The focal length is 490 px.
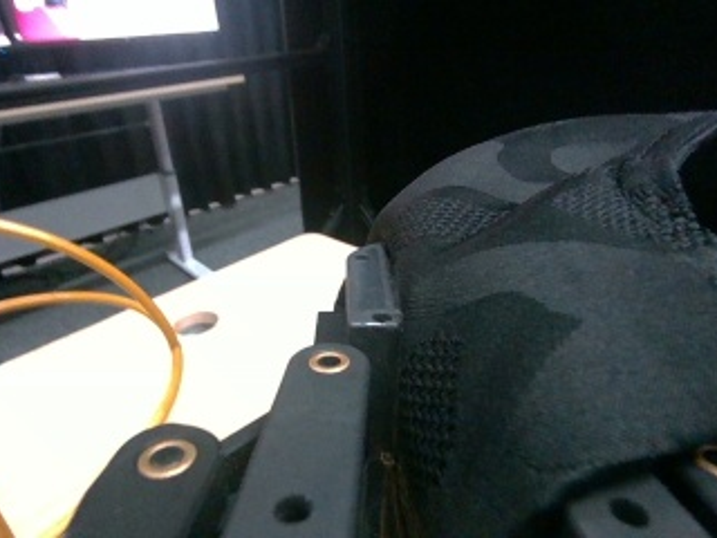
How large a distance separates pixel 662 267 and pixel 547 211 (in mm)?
20

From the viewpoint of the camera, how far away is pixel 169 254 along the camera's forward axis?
2.045m

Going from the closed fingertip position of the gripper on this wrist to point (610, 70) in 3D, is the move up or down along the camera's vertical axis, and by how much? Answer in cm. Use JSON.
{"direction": "up", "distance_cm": 40.5}

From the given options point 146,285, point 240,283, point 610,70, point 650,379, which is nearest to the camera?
point 650,379

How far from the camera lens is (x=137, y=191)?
1.764m

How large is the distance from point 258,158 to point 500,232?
8.638 ft

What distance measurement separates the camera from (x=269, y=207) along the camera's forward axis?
2.585 m

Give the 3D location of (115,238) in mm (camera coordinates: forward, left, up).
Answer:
(2194, 1114, 138)

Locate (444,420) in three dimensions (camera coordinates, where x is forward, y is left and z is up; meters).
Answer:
(0.075, -0.013, -0.023)

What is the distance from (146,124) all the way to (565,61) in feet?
5.600

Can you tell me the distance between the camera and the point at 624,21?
3.058 ft

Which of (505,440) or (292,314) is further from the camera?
(292,314)

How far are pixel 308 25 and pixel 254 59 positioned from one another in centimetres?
21.7

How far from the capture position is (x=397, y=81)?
139.6 cm

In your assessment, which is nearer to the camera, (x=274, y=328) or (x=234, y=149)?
(x=274, y=328)

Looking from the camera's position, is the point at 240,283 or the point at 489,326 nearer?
the point at 489,326

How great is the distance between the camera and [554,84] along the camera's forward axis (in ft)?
3.519

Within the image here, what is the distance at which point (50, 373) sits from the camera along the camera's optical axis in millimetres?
467

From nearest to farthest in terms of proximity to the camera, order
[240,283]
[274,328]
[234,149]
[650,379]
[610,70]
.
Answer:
1. [650,379]
2. [274,328]
3. [240,283]
4. [610,70]
5. [234,149]

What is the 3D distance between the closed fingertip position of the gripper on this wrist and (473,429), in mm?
47

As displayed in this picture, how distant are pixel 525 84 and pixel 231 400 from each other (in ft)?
3.307

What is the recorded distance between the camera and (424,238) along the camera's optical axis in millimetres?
100

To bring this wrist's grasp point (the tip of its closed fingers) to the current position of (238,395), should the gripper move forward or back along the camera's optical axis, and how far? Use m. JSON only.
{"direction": "forward", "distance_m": 0.320}

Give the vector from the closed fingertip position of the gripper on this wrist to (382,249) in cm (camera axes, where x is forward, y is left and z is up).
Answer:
(0.1, 0.2, 1.2)

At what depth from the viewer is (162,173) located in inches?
70.43

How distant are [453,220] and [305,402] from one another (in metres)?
0.051

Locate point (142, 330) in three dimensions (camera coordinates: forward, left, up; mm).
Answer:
(528, 238, -68)
